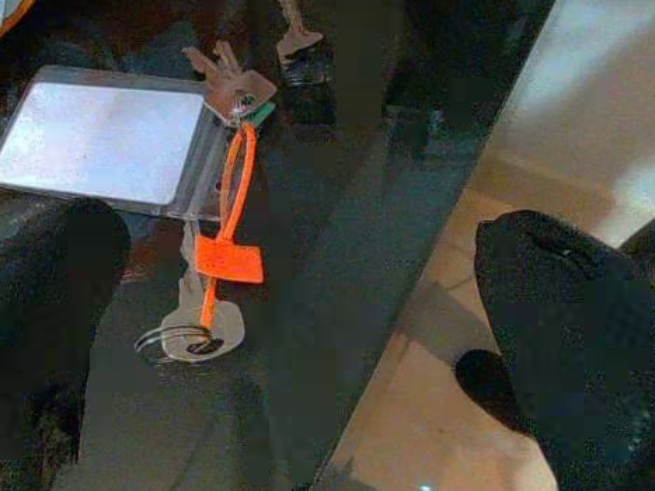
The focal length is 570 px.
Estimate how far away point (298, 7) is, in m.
0.25
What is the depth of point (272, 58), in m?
0.24
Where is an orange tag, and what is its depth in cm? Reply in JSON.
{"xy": [220, 260], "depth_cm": 19.4}
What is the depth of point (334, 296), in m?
0.20
